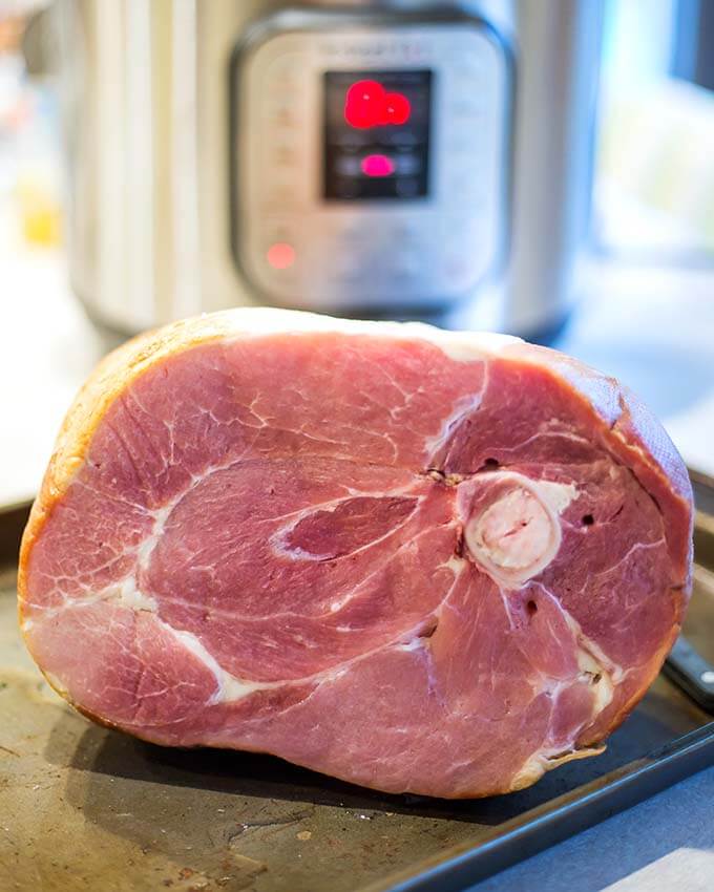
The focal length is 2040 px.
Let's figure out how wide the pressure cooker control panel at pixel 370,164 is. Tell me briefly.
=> The pressure cooker control panel at pixel 370,164: about 5.8 inches.
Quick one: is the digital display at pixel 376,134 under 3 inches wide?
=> Yes.
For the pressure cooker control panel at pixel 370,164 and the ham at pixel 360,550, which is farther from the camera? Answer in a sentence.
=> The pressure cooker control panel lies farther out.
